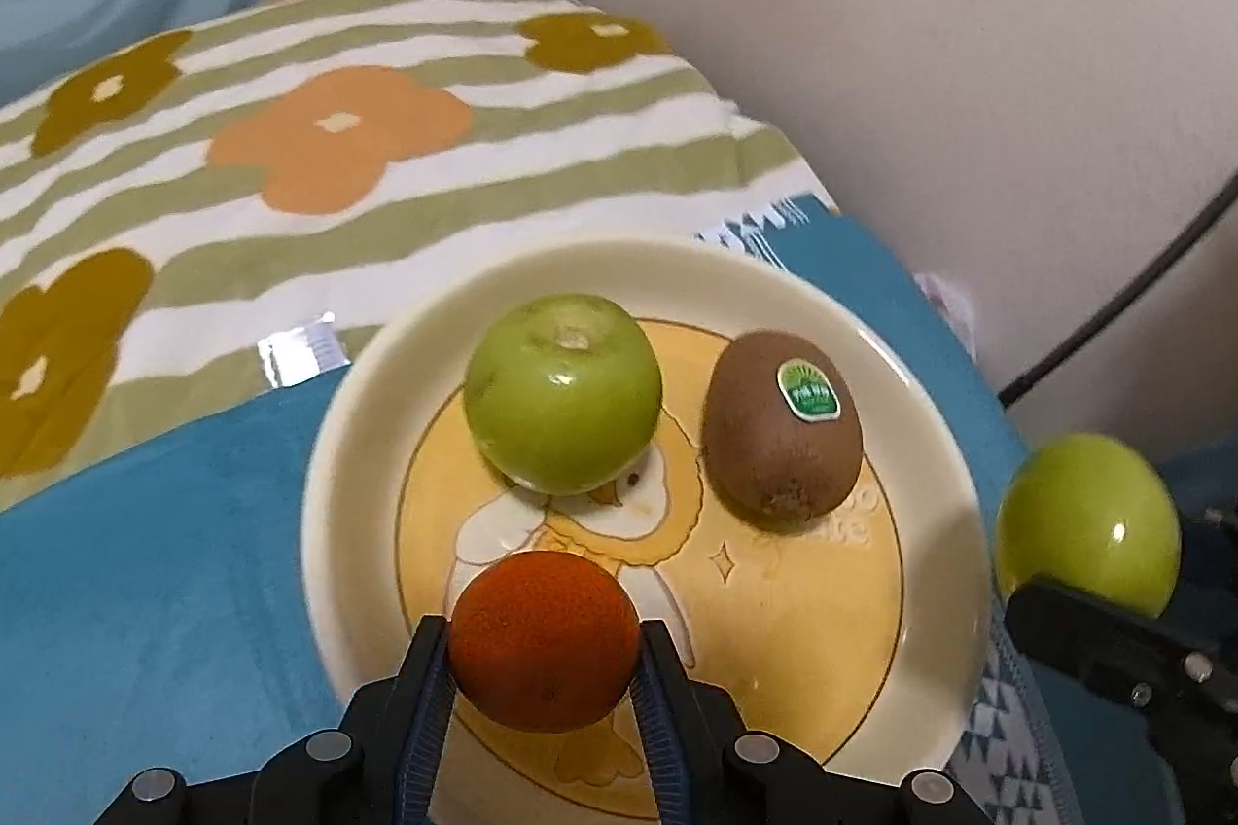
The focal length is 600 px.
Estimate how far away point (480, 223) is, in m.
0.497
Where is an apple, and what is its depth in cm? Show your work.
Location: (561, 388)
Opposite edges: (472, 435), (654, 353)
Size in pixels = sqrt((654 - 472)**2 + (435 - 353)**2) = 200 px
Actual size ~ 5.1 cm
Depth = focal length * actual size / size in pixels = 600 * 5.1 / 200 = 15.3 cm
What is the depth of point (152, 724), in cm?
13.8
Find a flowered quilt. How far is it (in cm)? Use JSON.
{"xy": [75, 288], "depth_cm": 41.6}
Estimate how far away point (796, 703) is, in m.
0.156
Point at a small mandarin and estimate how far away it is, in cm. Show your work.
Location: (546, 630)
Opposite edges: (450, 632), (637, 649)
Size in pixels = sqrt((637 - 450)**2 + (649 - 632)**2) = 188 px
Actual size ~ 3.5 cm
Depth = focal length * actual size / size in pixels = 600 * 3.5 / 188 = 11.2 cm
